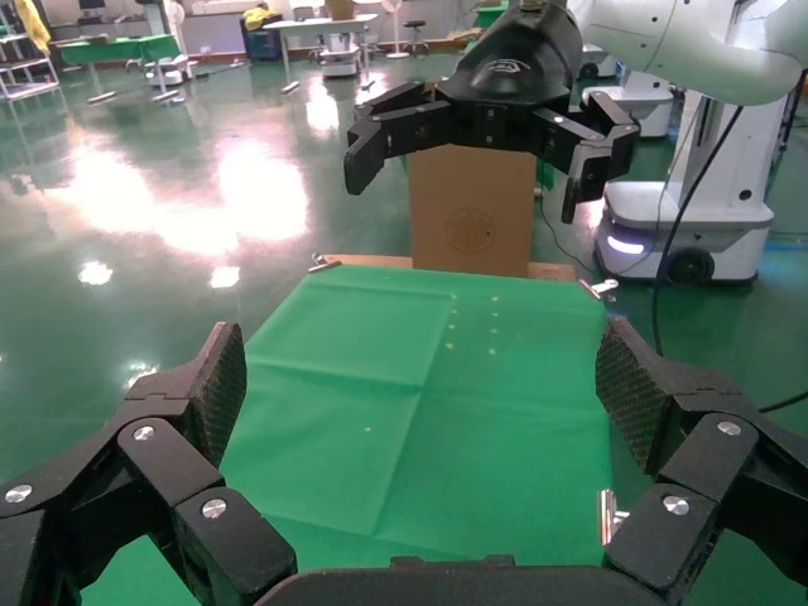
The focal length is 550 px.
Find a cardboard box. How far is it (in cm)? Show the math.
Position in the image: (471, 183)
Edges: (411, 205), (533, 214)
Apparent span = √((533 − 411)² + (214 − 205)²) = 122 px
True span ≈ 43.1 cm
Depth = focal length × true span ÷ apparent span = 550 × 43.1 ÷ 122 = 194.3 cm
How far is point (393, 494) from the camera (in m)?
0.677
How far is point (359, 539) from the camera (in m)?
0.623
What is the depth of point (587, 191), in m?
0.272
